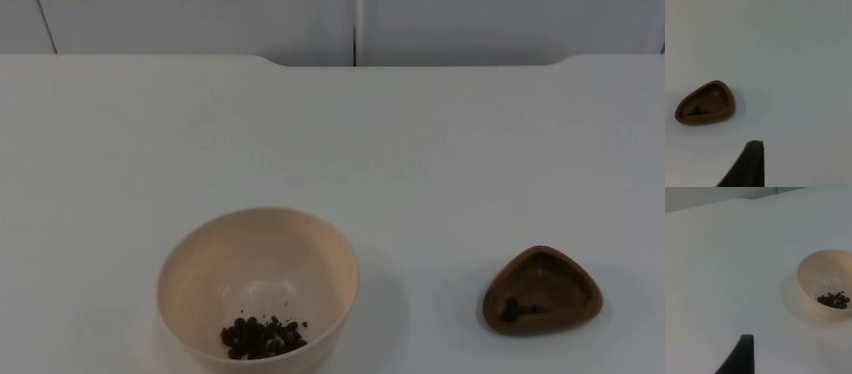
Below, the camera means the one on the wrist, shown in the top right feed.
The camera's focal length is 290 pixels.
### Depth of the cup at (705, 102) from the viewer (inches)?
18.8 in

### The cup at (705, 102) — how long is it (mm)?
93 mm

